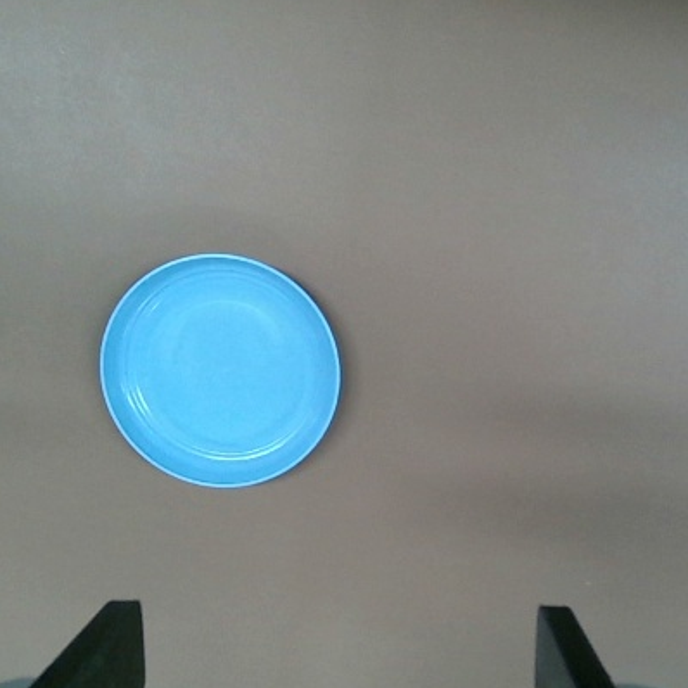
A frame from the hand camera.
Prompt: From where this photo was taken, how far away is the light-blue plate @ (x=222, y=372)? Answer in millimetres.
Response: I'd say 565 millimetres.

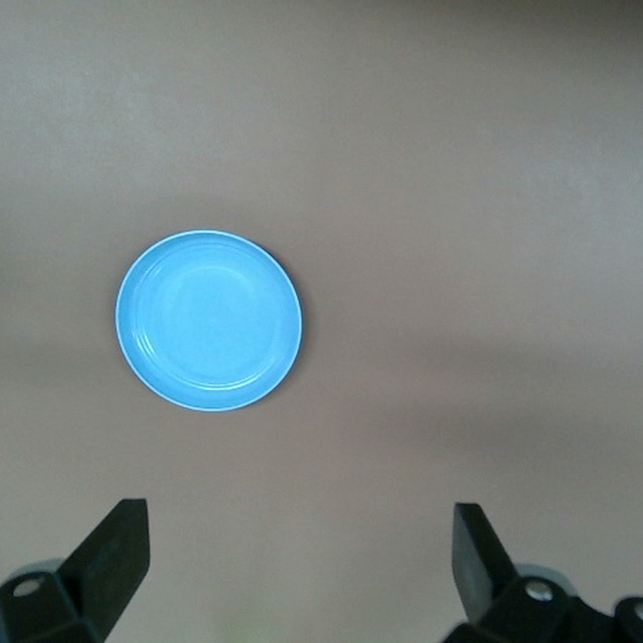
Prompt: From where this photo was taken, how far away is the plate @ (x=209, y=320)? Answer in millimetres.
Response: I'd say 565 millimetres.

